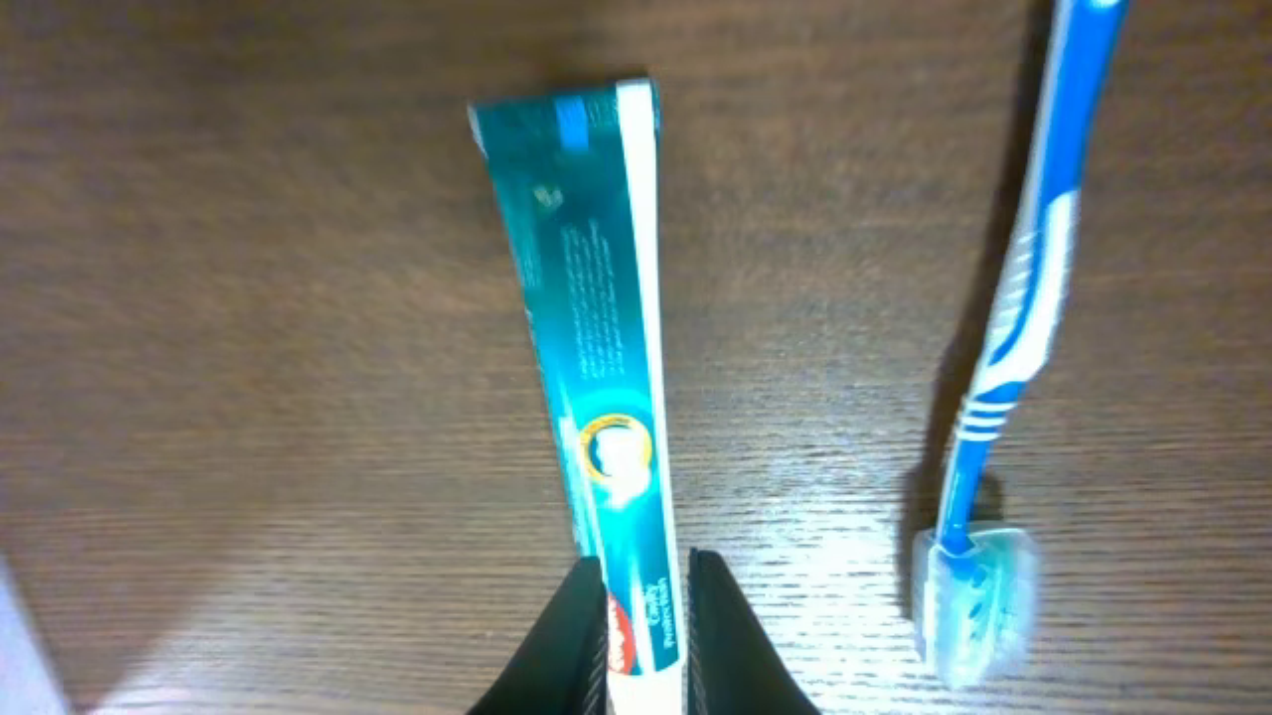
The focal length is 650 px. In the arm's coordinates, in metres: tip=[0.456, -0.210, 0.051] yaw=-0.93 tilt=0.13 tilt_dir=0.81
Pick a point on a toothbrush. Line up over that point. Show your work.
Toothbrush: at (974, 555)
Going straight down, the gripper lands at: (636, 433)
Gap right in the picture ≈ 0.074 m
Gap up in the picture ≈ -0.021 m
Picture right, in the arm's axes = (cos(yaw), sin(yaw)) = (cos(-0.93), sin(-0.93)) = (0.598, -0.802)
Picture up, in the arm's axes = (-sin(yaw), cos(yaw)) = (0.802, 0.598)
Move = gap right × picture right + gap up × picture up = 0.074 × (0.598, -0.802) + (-0.021) × (0.802, 0.598) = (0.027, -0.072) m
Target = tip + move = (0.456, -0.210) + (0.027, -0.072) = (0.483, -0.282) m
Length of the move = √(0.027² + (-0.072)²) = 0.077 m
Already lined up (within 0.02 m)? 0.077 ≥ 0.02, so no
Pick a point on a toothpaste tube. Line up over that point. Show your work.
Toothpaste tube: at (567, 145)
Going straight down, the gripper lands at: (636, 433)
Gap right in the picture ≈ -0.012 m
Gap up in the picture ≈ 0.063 m
Picture right, in the arm's axes = (cos(yaw), sin(yaw)) = (cos(-0.93), sin(-0.93)) = (0.598, -0.802)
Picture up, in the arm's axes = (-sin(yaw), cos(yaw)) = (0.802, 0.598)
Move = gap right × picture right + gap up × picture up = -0.012 × (0.598, -0.802) + 0.063 × (0.802, 0.598) = (0.043, 0.047) m
Target = tip + move = (0.456, -0.210) + (0.043, 0.047) = (0.499, -0.163) m
Length of the move = √(0.043² + 0.047²) = 0.064 m
Already lined up (within 0.02 m)? 0.064 ≥ 0.02, so no
